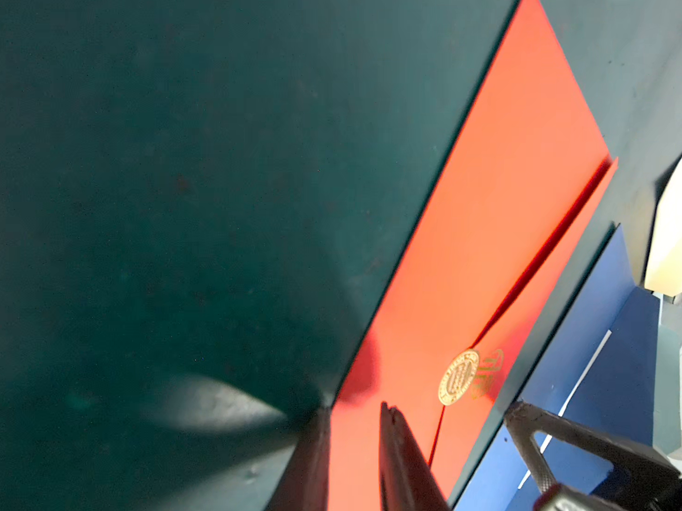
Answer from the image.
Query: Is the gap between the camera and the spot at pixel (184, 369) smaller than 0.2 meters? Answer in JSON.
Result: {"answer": true}
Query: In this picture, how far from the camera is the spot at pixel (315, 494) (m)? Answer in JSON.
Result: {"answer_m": 0.073}
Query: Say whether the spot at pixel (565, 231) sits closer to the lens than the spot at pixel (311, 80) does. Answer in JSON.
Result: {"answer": false}
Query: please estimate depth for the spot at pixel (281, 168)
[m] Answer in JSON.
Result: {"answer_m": 0.064}
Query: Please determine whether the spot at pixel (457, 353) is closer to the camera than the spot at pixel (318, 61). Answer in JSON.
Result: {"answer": false}
